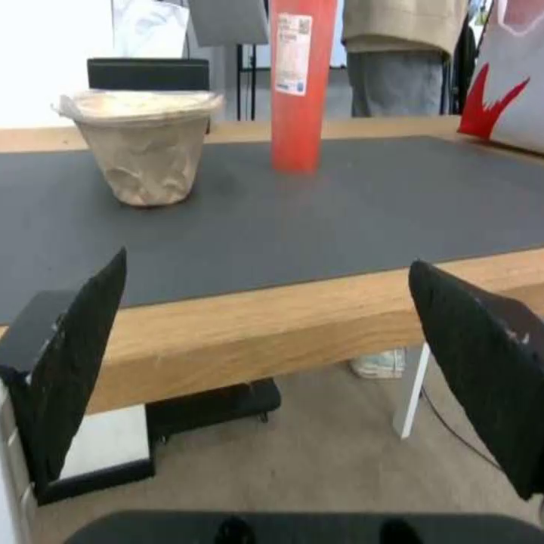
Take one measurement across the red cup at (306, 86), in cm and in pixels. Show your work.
Actual size ≈ 5.9 cm
Endpoints: (272, 86), (326, 86)
Apparent size = 326 - 272 = 54 px
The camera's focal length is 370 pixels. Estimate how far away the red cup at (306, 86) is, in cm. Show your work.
Depth = focal length * actual size / apparent size = 370 * 5.9 / 54 = 40.4 cm
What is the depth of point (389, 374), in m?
1.43
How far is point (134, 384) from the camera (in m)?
0.18
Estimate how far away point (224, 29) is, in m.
1.85
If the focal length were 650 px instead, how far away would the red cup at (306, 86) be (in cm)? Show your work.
Depth = focal length * actual size / apparent size = 650 * 5.9 / 54 = 71.0 cm
